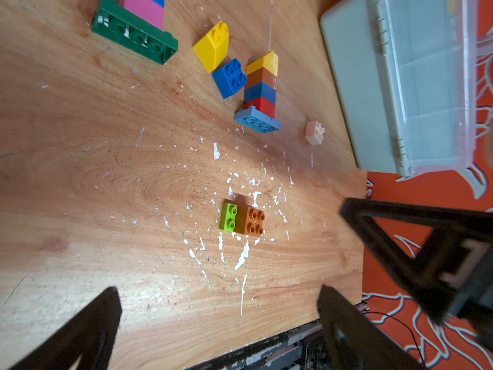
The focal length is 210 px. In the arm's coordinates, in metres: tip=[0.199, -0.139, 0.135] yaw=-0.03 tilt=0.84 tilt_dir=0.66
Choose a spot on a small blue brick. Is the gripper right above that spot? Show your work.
Small blue brick: at (229, 77)
Where the gripper would land: (129, 242)
Gap right in the picture: about 0.107 m
Gap up in the picture: about 0.167 m
Picture right, in the arm's axes = (cos(yaw), sin(yaw)) = (cos(-0.03), sin(-0.03)) = (1.000, -0.030)
Picture up, in the arm's axes = (-sin(yaw), cos(yaw)) = (0.030, 1.000)
Move = gap right * picture right + gap up * picture up = 0.107 * (1.000, -0.030) + 0.167 * (0.030, 1.000) = (0.112, 0.164) m
New position = tip + move = (0.199, -0.139) + (0.112, 0.164) = (0.311, 0.025) m
Length of the move = sqrt(0.112^2 + 0.164^2) = 0.199 m
Lined up (within 0.02 m)? 0.199 >= 0.02, so no
